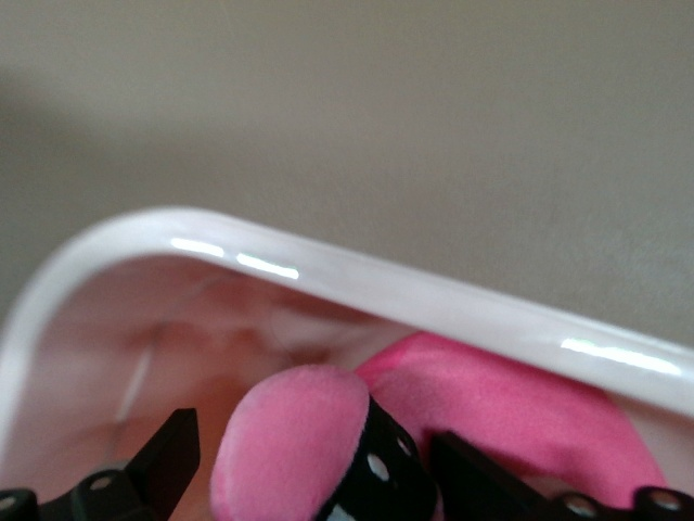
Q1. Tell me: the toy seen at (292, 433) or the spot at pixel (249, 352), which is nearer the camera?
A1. the toy seen at (292, 433)

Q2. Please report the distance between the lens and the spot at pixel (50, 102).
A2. 32 cm

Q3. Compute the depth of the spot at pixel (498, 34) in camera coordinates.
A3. 24 cm

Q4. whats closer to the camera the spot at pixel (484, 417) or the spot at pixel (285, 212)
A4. the spot at pixel (484, 417)

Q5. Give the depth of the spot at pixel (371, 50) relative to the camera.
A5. 26 cm

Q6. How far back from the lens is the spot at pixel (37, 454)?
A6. 14 cm

